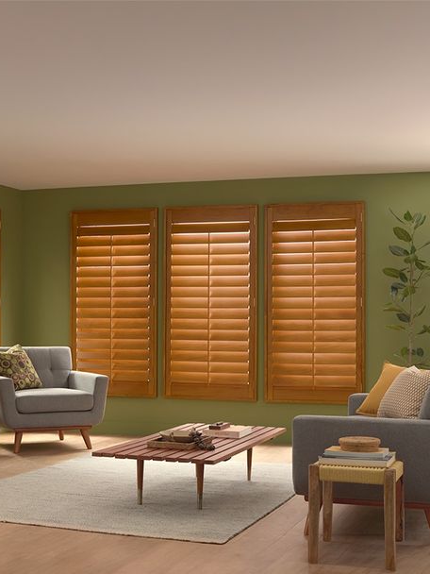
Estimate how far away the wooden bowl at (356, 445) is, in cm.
420.7
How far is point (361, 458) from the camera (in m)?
4.176
